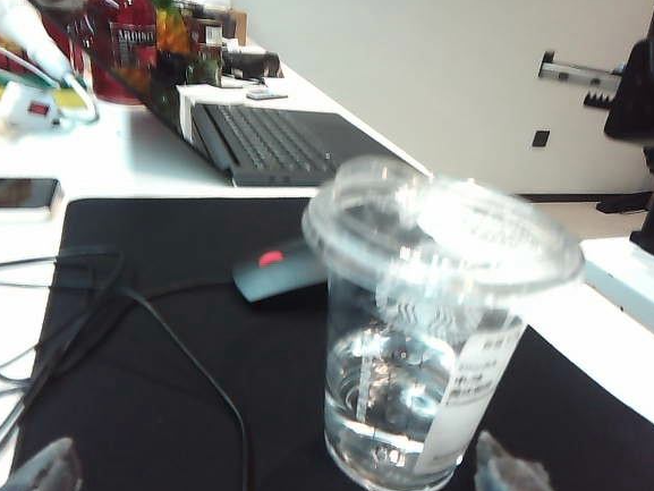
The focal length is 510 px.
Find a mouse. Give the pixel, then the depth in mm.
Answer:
(275, 276), 311 mm

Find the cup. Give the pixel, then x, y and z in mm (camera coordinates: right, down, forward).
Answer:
(434, 331), at (33, 26, 156)

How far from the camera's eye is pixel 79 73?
0.687 meters

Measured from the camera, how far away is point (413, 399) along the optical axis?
0.175 metres

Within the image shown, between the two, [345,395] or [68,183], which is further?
[68,183]

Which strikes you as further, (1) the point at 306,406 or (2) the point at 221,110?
(2) the point at 221,110

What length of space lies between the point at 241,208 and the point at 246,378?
220 millimetres

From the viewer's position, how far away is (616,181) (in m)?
2.988

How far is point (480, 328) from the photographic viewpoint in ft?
0.499

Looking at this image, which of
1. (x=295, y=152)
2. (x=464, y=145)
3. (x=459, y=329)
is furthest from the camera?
(x=464, y=145)

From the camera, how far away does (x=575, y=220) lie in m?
2.839

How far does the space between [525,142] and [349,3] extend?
1.191 metres

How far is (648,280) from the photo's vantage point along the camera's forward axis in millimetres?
435

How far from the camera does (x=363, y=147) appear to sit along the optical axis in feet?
2.106

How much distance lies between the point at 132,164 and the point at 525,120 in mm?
2444

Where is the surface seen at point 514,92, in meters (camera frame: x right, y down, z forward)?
(0.892, -0.730, 2.479)

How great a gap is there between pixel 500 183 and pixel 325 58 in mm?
1203

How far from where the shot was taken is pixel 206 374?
247 mm

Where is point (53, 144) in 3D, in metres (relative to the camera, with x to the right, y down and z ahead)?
(-0.280, -0.103, 0.531)
